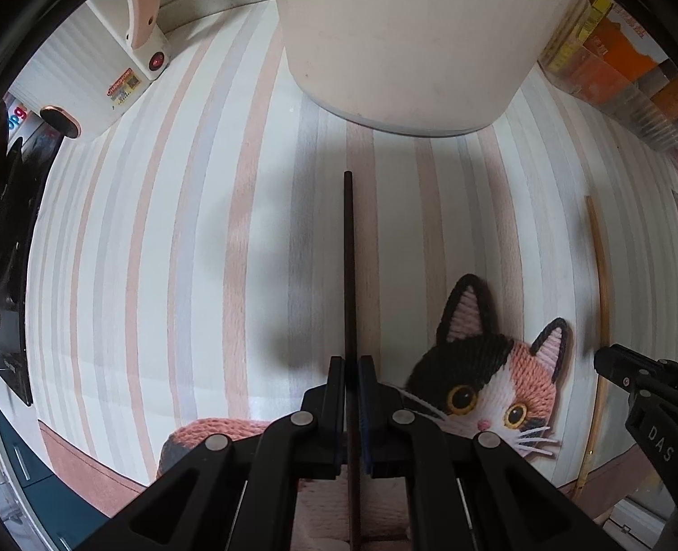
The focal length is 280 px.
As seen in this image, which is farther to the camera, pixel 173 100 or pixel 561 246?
pixel 173 100

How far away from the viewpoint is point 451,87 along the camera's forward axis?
0.332ft

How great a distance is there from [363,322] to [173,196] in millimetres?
140

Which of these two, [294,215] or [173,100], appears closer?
[294,215]

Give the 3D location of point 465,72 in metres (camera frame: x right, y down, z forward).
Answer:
(0.055, -0.093, 0.090)

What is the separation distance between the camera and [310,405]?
8.8 centimetres

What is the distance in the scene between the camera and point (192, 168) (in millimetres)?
152

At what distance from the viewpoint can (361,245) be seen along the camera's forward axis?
13.9 centimetres

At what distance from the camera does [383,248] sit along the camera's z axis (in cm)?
13.8

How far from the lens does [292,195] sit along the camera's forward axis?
0.14m

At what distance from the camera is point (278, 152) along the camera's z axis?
5.87 inches

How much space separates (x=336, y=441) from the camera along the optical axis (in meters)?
0.07

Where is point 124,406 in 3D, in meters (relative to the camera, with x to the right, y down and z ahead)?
(-0.150, 0.087, 0.133)

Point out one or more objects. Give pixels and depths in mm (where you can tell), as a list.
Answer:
- striped tabletop (176,238): 146 mm
- big white tub (414,54)
- thin black chopstick (349,266): 137 mm

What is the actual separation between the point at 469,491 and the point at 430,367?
0.08 meters

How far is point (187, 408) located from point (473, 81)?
0.23m

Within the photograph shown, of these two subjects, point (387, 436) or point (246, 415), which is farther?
point (246, 415)
